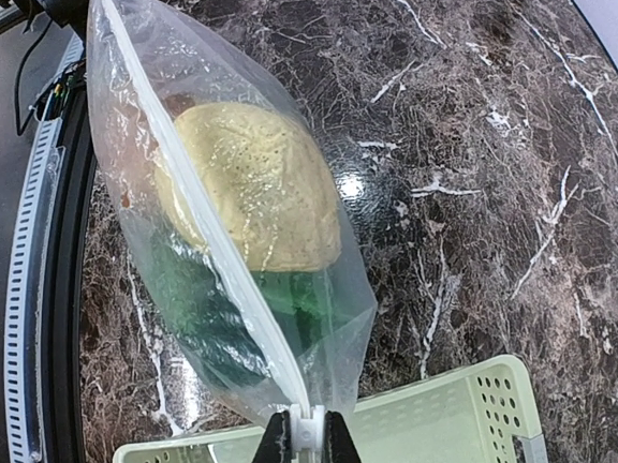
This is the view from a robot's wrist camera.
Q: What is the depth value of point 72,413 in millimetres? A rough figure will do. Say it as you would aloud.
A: two hundred ninety-three millimetres
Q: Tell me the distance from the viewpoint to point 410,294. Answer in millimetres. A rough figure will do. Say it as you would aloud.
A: three hundred five millimetres
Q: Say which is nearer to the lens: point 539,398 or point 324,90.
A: point 539,398
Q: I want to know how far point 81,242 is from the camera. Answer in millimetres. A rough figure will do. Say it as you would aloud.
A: three hundred forty-nine millimetres
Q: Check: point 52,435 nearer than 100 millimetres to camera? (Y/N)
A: N
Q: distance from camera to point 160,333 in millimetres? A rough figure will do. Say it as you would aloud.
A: three hundred twelve millimetres
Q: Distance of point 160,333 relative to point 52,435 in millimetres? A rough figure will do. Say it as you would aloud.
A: one hundred eighty-eight millimetres
